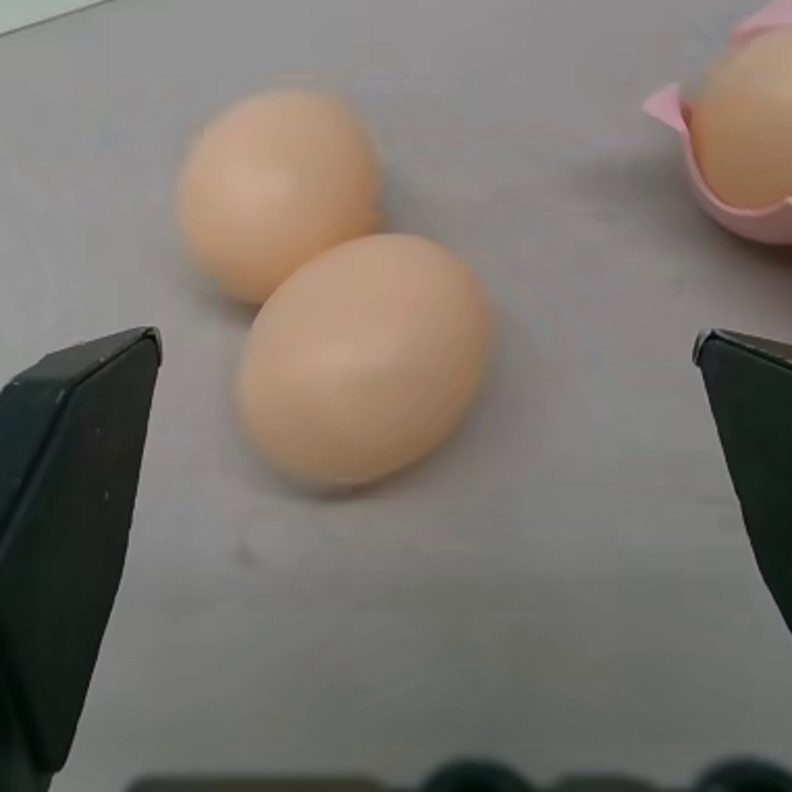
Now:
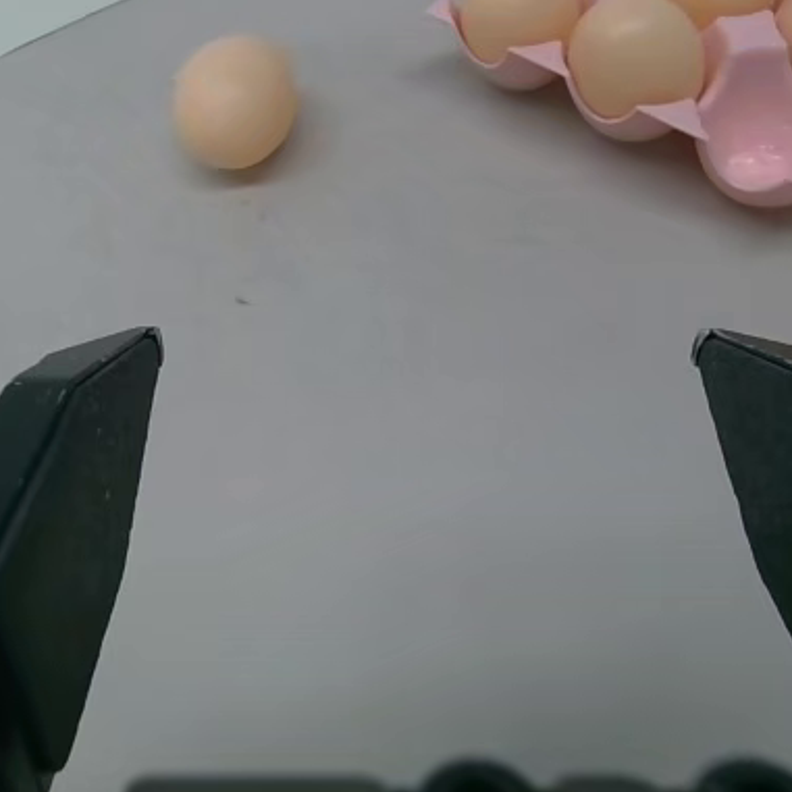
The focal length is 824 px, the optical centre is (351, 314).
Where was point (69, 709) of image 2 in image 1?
on the gripper
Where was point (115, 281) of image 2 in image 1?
hidden
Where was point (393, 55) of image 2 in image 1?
[562, 148]
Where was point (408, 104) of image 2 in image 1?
[582, 240]
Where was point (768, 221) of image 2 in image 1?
out of view
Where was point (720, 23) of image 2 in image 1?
out of view
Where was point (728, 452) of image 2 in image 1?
on the gripper
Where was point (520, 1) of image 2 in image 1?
out of view
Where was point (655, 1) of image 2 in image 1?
out of view
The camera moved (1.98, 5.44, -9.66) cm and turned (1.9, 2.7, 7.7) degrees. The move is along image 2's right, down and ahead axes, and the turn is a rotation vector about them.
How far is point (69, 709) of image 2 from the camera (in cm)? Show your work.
In image 1: it moves with the camera, so can't triangulate
Estimated depth ≈ 7.1 cm
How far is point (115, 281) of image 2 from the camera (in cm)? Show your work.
In image 1: hidden, so can't triangulate
Estimated depth ≈ 23.5 cm
